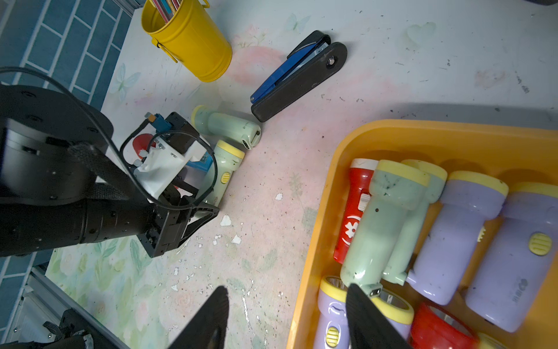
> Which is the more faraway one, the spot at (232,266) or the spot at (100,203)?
spot at (232,266)
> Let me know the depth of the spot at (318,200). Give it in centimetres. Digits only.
28.1
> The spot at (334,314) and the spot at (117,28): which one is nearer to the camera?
spot at (334,314)
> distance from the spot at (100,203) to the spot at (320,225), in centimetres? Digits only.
22.0
